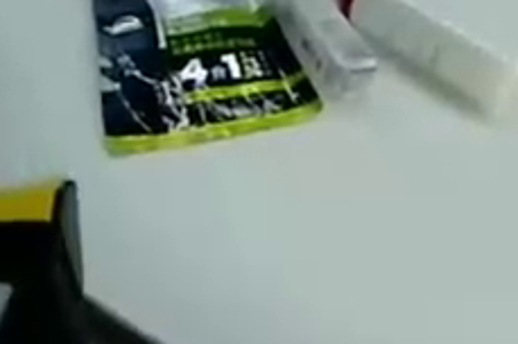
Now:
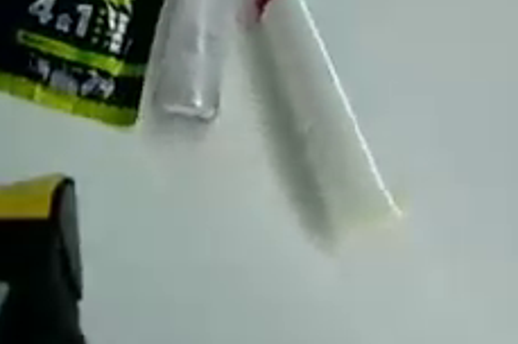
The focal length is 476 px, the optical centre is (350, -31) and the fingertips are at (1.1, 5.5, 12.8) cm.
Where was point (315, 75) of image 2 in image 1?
[415, 21]
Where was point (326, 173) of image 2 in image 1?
[458, 75]
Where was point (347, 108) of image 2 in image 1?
[445, 24]
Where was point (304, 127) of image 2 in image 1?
[427, 53]
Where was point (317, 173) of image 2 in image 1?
[451, 79]
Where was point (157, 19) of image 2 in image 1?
[286, 40]
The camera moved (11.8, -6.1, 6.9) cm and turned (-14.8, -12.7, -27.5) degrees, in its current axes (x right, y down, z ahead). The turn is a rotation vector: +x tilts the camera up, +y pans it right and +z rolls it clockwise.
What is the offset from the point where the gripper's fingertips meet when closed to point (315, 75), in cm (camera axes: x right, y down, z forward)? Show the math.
Same point in image 1: (415, 21)
Lens distortion: small
Corrected for the turn = (415, 21) rotated by (14.8, 12.7, 27.5) degrees = (520, -47)
Shift in x = 520 - 315 = 205 px
Pixels from centre = 520 - 350 = 170 px
Depth = (focal length * move right - pixels from centre * move ahead) / shift = (476 * 11.8 - 170 * 6.9) / 205 = (5616.8 - 1173) / 205 = 4443.8 / 205 = 21.7 cm
Right of the camera = (x - centre x) * depth / focal length = (315 - 350) * 21.7 / 476 = -1.6 cm
Down from the camera = (y - centre y) * depth / focal length = (75 - (-31)) * 21.7 / 476 = 4.8 cm
From the fingertips = (right, down, depth) - fingertips = (-1.6, 4.8, 21.7) - (1.1, 5.5, 12.8) = (-2.7, -0.7, 8.9) cm
Between the fingers? no
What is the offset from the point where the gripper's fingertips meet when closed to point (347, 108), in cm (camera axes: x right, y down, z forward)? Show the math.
Same point in image 1: (445, 24)
Lens distortion: small
Corrected for the turn = (445, 24) rotated by (14.8, 12.7, 27.5) degrees = (547, -30)
Shift in x = 547 - 347 = 200 px
Pixels from centre = 547 - 350 = 197 px
Depth = (focal length * move right - pixels from centre * move ahead) / shift = (476 * 11.8 - 197 * 6.9) / 200 = (5616.8 - 1359.3) / 200 = 4257.5 / 200 = 21.3 cm
Right of the camera: about -0.2 cm
Down from the camera: about 6.4 cm
From the fingertips = (right, down, depth) - fingertips = (-0.2, 6.4, 21.3) - (1.1, 5.5, 12.8) = (-1.3, 0.9, 8.5) cm
Between the fingers? no
